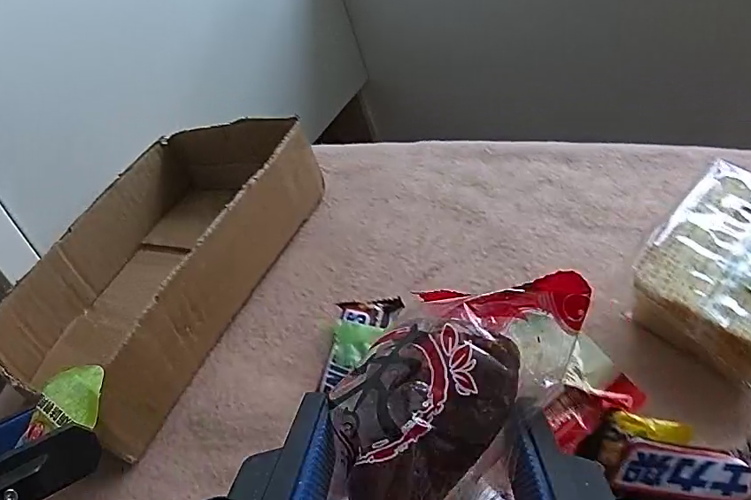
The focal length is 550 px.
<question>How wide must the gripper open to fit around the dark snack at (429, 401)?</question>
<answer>4.1 centimetres, roughly.</answer>
